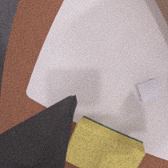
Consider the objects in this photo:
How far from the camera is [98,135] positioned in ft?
0.705

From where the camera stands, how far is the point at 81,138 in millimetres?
221

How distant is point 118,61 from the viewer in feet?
0.772

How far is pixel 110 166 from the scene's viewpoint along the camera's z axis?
216 millimetres

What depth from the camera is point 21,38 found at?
268 millimetres

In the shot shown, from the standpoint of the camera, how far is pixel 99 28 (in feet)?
0.777

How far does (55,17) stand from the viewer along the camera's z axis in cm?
25.1

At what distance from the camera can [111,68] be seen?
239 millimetres
